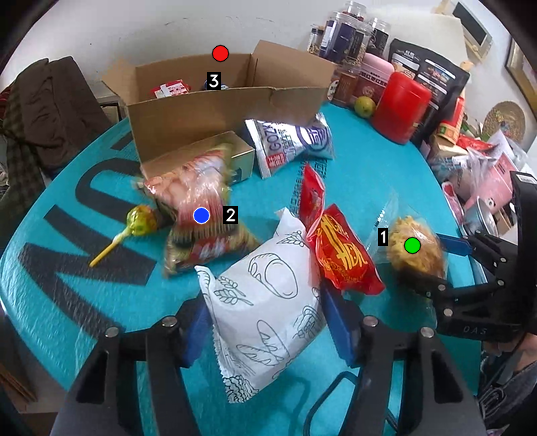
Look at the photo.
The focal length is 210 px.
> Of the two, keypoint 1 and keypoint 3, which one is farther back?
keypoint 3
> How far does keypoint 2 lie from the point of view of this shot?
12.2 centimeters
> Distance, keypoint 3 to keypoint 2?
36.8 centimeters
